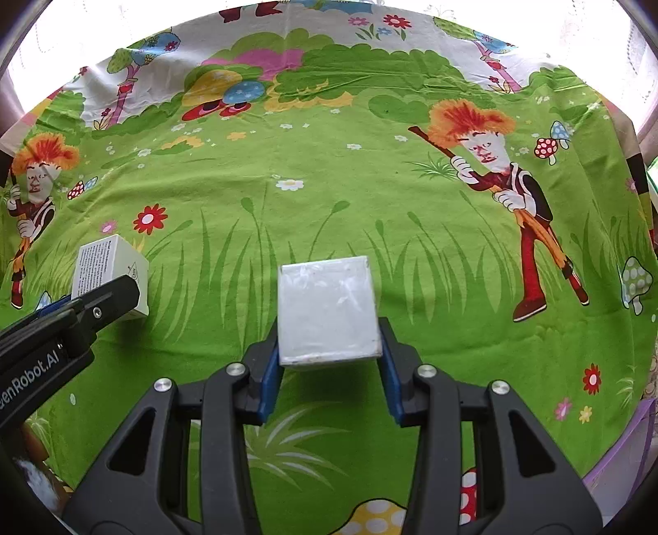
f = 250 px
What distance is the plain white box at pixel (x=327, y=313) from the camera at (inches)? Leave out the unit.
3.8

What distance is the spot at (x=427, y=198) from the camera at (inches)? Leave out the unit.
7.4

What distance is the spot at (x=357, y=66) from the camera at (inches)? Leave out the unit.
10.3

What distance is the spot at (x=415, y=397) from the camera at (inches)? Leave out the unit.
2.7

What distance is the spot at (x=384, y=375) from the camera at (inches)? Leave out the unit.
3.5

